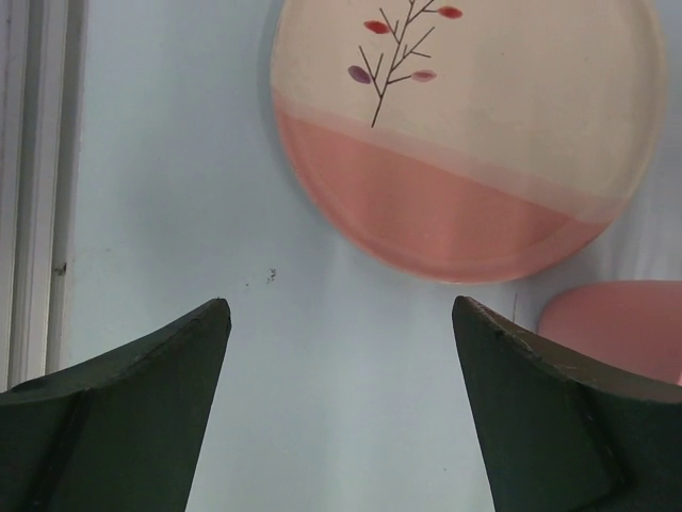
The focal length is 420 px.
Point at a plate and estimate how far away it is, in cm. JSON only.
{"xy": [470, 138], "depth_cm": 22.4}
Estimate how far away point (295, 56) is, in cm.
21.1
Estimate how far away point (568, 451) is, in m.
0.074
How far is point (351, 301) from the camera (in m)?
0.229
